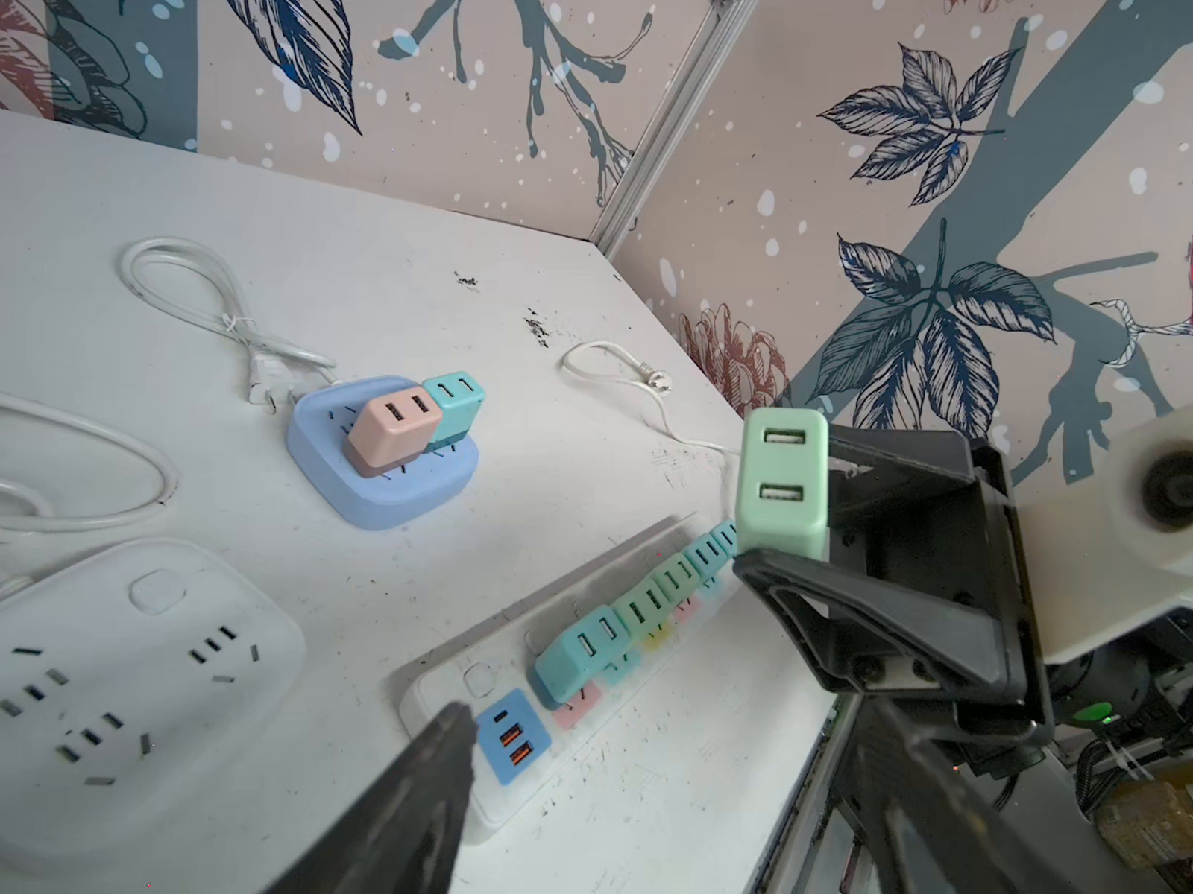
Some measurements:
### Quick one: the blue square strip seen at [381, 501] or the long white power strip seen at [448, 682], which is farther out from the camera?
the blue square strip

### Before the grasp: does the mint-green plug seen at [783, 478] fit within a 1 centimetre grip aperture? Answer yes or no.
no

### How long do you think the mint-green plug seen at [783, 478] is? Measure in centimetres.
4.1 centimetres

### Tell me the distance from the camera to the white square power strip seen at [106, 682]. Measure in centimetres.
19.2 centimetres

